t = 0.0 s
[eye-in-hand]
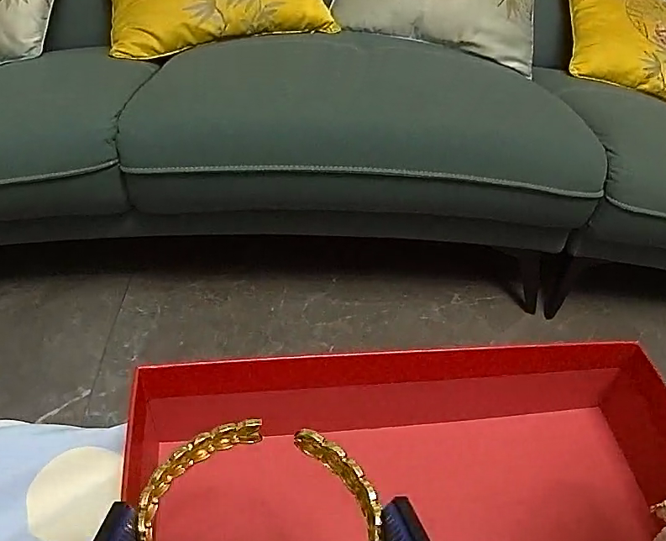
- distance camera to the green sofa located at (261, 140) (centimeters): 65
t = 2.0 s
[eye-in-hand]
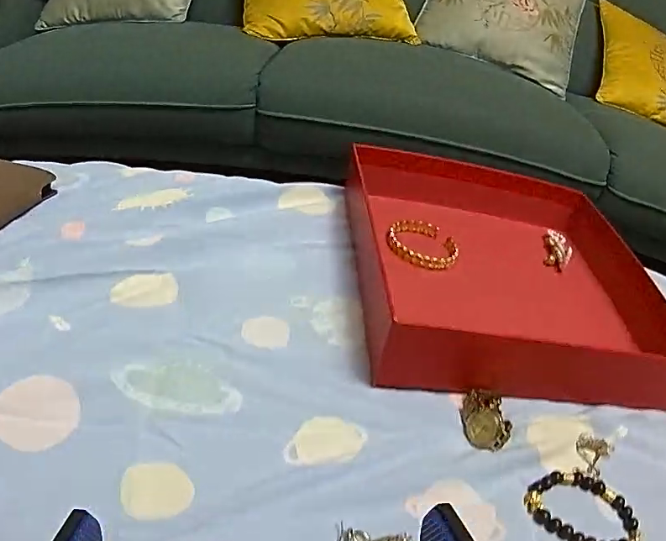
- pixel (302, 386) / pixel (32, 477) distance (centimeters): 15
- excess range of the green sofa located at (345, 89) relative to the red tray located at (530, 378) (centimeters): 64
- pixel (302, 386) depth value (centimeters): 28
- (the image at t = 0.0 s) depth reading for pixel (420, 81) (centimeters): 76
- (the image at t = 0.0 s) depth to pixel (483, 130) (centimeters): 69
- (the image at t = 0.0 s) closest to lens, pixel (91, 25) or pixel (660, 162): pixel (660, 162)
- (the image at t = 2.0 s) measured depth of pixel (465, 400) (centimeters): 29
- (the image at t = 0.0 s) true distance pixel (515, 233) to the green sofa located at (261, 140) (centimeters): 41
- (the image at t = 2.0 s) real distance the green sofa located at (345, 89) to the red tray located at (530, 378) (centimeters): 76
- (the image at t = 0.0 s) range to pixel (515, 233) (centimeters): 79
